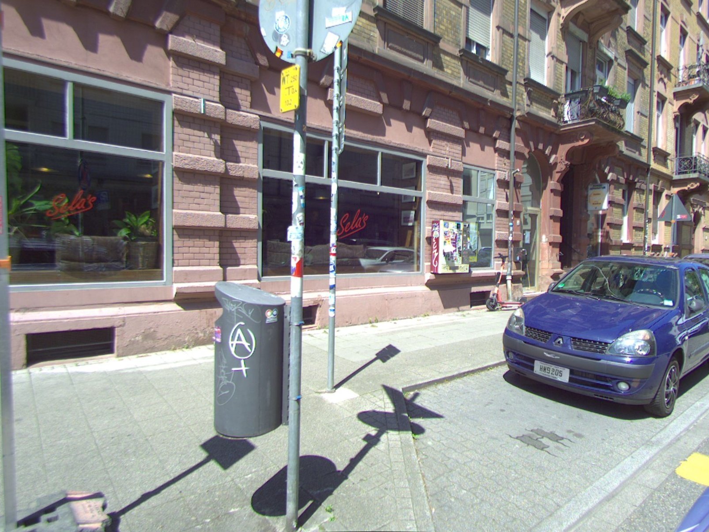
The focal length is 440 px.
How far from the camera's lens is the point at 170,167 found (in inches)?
221

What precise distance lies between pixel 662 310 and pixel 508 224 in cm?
633

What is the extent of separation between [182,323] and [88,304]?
1.03 meters

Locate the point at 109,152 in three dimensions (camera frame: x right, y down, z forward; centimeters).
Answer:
(-281, -125, 520)

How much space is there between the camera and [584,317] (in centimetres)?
414

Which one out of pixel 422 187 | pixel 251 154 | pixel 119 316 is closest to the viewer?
pixel 119 316

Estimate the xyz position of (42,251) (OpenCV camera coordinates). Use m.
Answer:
(-3.36, -0.15, 4.93)

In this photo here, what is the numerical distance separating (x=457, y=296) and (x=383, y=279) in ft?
6.68

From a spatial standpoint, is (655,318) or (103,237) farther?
(103,237)

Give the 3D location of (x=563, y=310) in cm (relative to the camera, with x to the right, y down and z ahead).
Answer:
(211, 43, 432)

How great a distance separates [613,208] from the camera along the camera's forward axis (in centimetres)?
1396

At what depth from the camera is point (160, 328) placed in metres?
5.53

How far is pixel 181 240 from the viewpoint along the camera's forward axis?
5750 mm

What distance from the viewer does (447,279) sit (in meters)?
9.06

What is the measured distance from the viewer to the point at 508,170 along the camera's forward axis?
33.4 feet

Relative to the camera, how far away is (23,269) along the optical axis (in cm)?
509

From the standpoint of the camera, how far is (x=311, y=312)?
7014 millimetres

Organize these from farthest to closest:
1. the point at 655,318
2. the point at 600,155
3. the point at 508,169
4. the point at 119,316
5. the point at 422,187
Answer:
the point at 600,155, the point at 508,169, the point at 422,187, the point at 119,316, the point at 655,318

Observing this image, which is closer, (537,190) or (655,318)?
(655,318)

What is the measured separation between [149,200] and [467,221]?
6.43 metres

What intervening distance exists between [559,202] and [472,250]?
515 cm

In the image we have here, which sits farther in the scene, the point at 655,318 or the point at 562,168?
the point at 562,168

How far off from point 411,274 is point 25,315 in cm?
589
